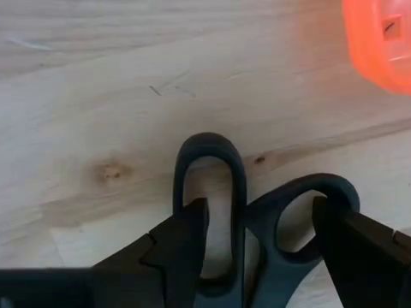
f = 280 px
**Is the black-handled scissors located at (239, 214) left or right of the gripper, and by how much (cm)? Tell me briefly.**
0.8 centimetres left or so.

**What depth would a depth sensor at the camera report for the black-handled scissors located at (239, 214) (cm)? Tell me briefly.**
10.7 centimetres, roughly.

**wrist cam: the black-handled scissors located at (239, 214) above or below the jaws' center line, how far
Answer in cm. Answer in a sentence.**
Shift 0.2 centimetres down to line up.

